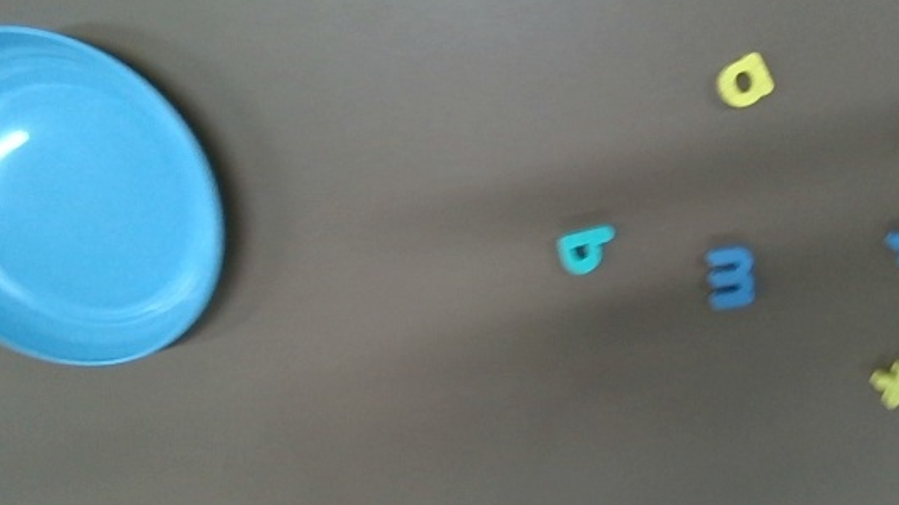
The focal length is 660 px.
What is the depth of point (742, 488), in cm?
44.5
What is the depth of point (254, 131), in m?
0.378
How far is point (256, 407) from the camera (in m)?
0.441
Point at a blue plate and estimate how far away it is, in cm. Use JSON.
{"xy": [90, 226], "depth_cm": 39.6}
